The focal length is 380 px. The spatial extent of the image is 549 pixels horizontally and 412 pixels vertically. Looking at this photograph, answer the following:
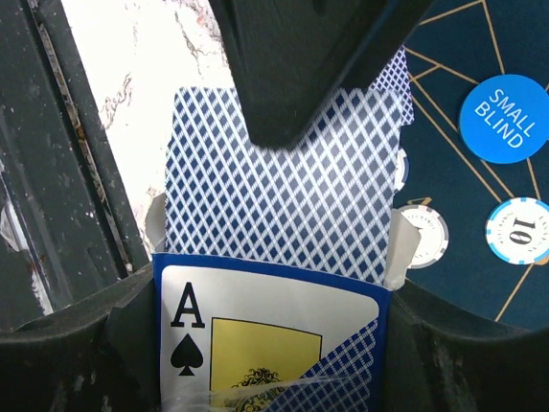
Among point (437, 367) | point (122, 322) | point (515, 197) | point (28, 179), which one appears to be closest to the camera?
point (437, 367)

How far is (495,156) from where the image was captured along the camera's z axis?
0.211 metres

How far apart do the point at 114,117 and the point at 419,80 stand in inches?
7.97

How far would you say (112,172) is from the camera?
0.273 metres

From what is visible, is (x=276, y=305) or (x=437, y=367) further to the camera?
(x=276, y=305)

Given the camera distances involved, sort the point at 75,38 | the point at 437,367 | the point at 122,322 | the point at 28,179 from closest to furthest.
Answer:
1. the point at 437,367
2. the point at 122,322
3. the point at 75,38
4. the point at 28,179

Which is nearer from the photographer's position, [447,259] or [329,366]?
[329,366]

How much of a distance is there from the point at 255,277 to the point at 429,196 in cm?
16.2

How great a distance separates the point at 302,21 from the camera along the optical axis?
0.073 meters

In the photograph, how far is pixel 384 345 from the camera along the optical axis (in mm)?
93

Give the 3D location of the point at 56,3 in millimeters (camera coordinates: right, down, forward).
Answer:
(-152, -142, 263)

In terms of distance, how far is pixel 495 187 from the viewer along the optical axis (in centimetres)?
21.7

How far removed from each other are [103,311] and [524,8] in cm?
25.3

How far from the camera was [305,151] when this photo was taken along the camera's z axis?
93 mm

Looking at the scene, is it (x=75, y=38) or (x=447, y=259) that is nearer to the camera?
(x=447, y=259)

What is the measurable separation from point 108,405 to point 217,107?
2.83 inches

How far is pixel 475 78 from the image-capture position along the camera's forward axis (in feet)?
0.697

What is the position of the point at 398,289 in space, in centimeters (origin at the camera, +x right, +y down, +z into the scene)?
(3.1, 2.1, 9.4)

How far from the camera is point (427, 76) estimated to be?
0.713ft

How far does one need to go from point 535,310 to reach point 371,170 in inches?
7.96

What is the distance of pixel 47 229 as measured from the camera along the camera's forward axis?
28.5cm

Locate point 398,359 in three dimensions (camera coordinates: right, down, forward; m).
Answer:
(0.027, 0.034, 0.081)

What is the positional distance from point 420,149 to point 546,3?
0.104m
